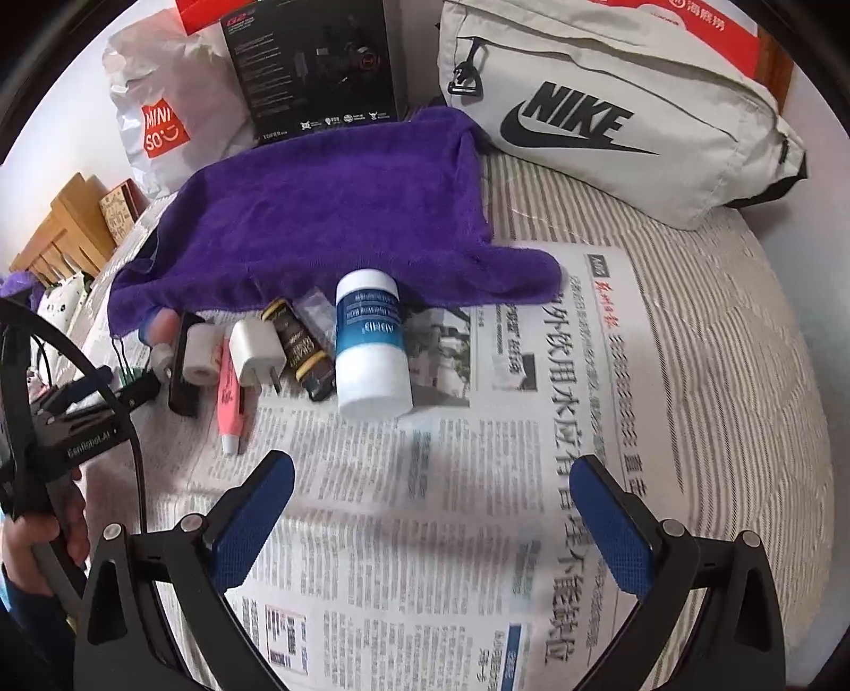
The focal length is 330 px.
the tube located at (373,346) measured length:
8.1 cm.
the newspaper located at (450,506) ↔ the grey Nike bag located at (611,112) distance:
31.0 cm.
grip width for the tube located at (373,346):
3.4 cm.
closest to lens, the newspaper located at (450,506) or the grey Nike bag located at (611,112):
The newspaper.
